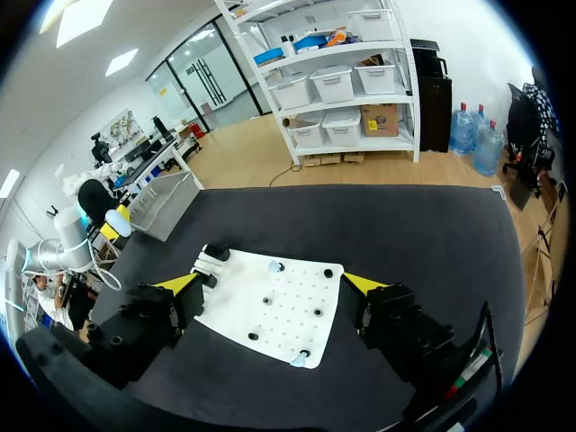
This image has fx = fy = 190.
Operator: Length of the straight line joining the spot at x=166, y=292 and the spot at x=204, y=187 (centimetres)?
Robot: Somewhere around 246.0 cm.
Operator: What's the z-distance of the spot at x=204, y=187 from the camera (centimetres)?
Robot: I'd say 234.2 cm.
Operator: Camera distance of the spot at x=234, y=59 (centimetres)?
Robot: Roughly 267.0 cm from the viewpoint.
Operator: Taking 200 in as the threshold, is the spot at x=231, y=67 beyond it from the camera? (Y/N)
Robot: N
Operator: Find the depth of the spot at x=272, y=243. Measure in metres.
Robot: 0.353 m.
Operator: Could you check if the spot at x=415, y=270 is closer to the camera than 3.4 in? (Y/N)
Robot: N
